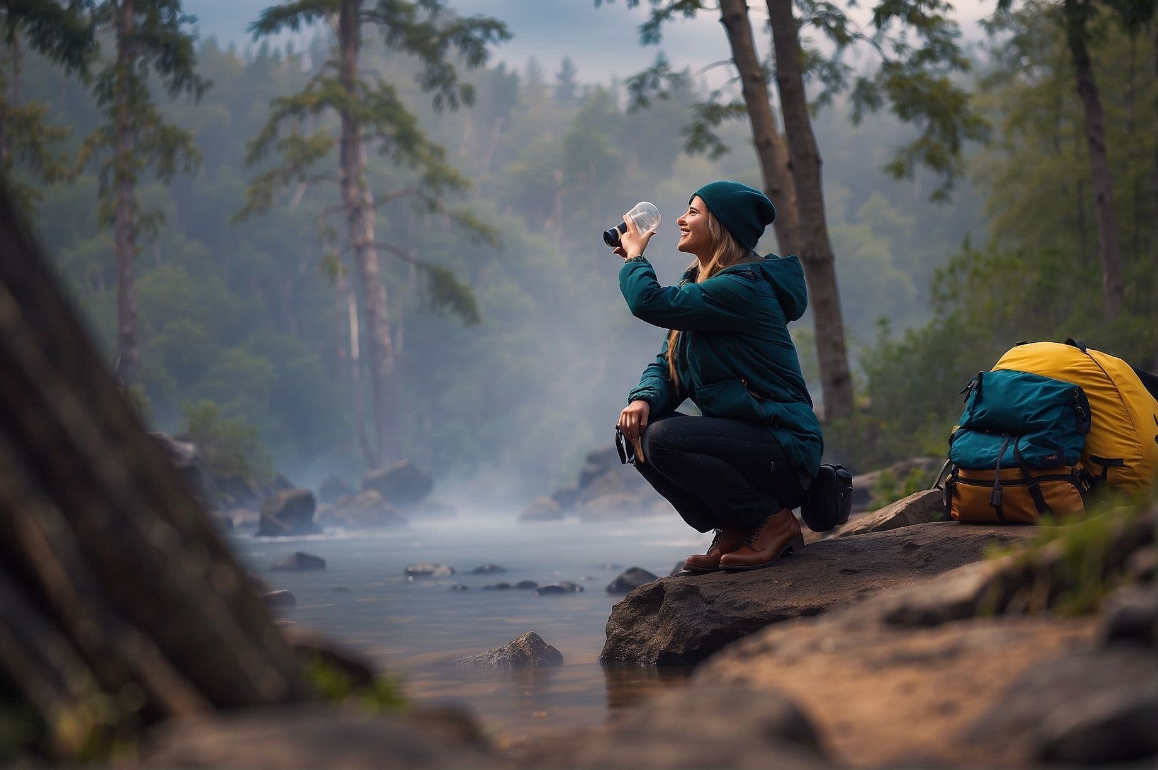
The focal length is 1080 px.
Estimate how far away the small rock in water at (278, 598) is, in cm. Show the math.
Edge pixels: (264, 598), (295, 598)
Real size: about 20.0 cm
Size in the image = 295 - 264 = 31 px
Distance from the camera = focal length * real size / size in the image = 1080 * 20.0 / 31 = 696.8 cm
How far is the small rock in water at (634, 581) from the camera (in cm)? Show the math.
Edge pixels: (605, 591), (649, 571)
Real size: about 32.0 cm
Size in the image = sqrt((649 - 605)^2 + (591 - 571)^2) = 48 px
Distance from the camera = focal length * real size / size in the image = 1080 * 32.0 / 48 = 720.0 cm
